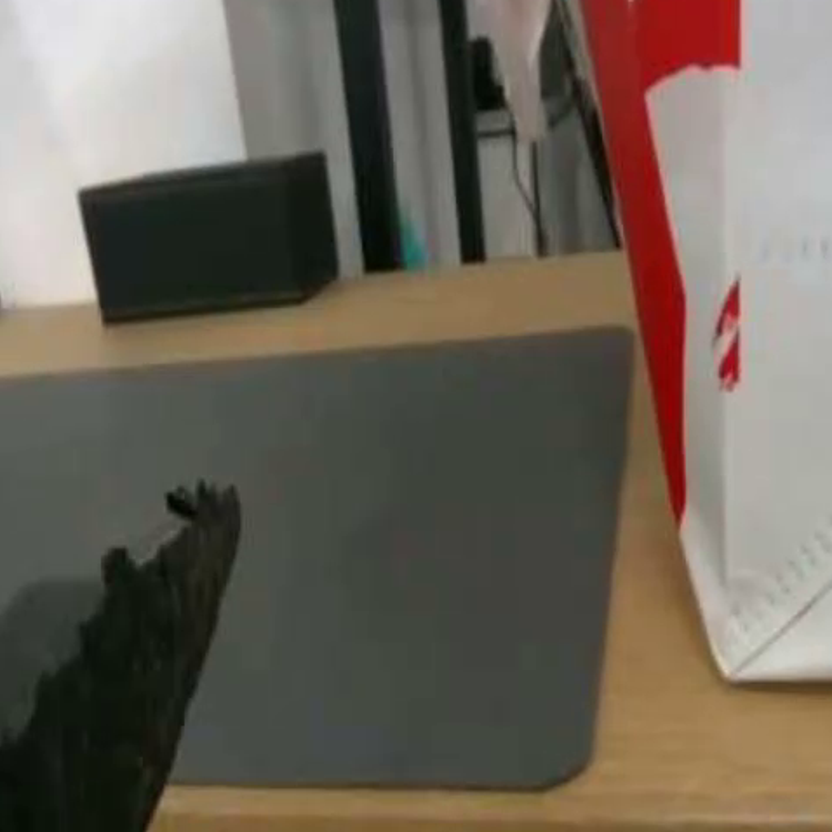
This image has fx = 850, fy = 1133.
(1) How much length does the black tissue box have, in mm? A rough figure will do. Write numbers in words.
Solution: Two hundred twenty-seven millimetres
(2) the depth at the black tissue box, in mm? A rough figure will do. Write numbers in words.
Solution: Seven hundred eighty millimetres
